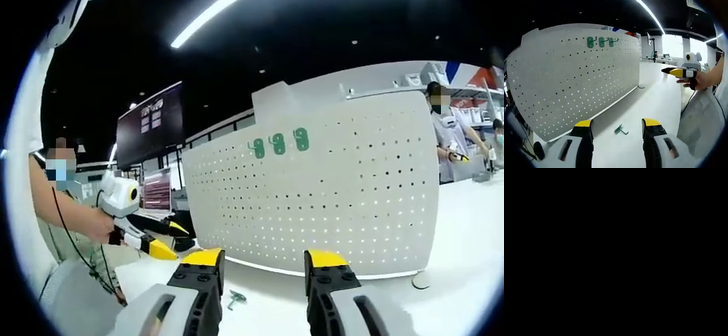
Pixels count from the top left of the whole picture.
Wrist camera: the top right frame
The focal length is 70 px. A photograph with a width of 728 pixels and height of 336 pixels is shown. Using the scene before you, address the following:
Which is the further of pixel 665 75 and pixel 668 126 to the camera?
pixel 665 75

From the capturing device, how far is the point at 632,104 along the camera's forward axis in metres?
0.39

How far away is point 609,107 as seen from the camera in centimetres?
37.6

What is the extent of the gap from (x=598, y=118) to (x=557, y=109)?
0.19m

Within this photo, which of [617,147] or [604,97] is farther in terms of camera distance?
[604,97]

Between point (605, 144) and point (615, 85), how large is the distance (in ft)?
0.91

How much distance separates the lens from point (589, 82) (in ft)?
0.86

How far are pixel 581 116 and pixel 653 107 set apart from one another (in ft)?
1.13

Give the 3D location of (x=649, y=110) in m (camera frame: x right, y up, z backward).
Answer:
(0.158, -0.121, -0.328)

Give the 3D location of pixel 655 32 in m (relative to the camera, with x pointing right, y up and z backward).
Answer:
(2.685, 3.708, -3.749)

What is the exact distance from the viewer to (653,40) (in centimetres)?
169.3

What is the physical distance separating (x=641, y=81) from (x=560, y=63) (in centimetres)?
62.4

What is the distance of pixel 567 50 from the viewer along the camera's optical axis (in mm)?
171

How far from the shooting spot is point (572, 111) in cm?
22.6

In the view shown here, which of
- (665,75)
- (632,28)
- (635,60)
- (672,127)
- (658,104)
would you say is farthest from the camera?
(632,28)

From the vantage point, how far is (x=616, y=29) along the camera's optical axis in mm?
3187

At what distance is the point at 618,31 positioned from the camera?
3307 mm
